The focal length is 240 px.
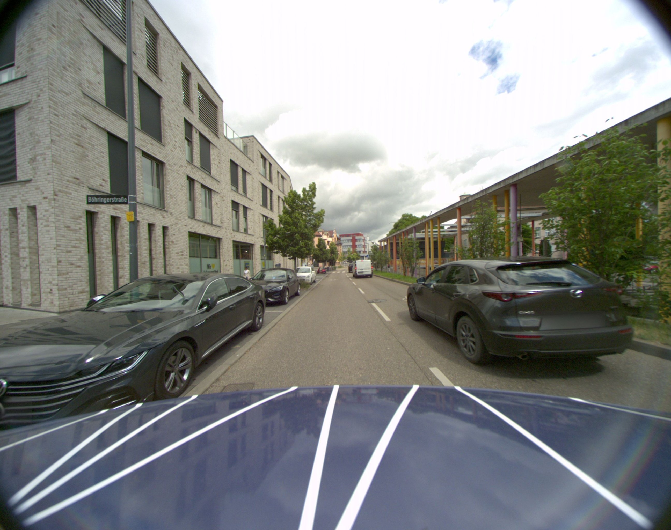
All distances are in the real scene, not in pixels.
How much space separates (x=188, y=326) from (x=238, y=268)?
18519 millimetres

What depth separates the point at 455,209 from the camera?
19348 millimetres

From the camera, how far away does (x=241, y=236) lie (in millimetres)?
20717

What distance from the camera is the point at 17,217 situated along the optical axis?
778 cm

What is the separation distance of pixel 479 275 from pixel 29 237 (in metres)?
13.2

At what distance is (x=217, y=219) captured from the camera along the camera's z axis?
17386mm

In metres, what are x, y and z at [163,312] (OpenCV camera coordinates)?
(-3.29, 0.85, 4.48)

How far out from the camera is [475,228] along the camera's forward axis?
8843mm

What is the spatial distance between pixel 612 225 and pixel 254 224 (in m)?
23.2

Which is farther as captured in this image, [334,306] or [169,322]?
[334,306]

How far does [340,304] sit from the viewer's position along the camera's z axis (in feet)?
32.0

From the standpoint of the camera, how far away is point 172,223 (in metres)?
12.7

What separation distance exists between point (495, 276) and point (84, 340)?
4.78m

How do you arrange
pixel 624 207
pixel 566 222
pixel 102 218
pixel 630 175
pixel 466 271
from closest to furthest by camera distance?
pixel 466 271, pixel 624 207, pixel 630 175, pixel 566 222, pixel 102 218

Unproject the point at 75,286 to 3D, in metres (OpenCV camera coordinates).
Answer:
(-8.96, 0.64, 8.08)

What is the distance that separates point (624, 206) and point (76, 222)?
15.6m

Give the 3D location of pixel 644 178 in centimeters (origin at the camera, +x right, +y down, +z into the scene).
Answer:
(633, -182, 486)

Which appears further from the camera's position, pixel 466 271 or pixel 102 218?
pixel 102 218

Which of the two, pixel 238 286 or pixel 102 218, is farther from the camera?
pixel 102 218

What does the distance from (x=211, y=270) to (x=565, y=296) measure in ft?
58.9

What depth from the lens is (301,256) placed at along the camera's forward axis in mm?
14600

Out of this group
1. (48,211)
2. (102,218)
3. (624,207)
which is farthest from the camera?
(102,218)

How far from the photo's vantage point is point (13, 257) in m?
8.05
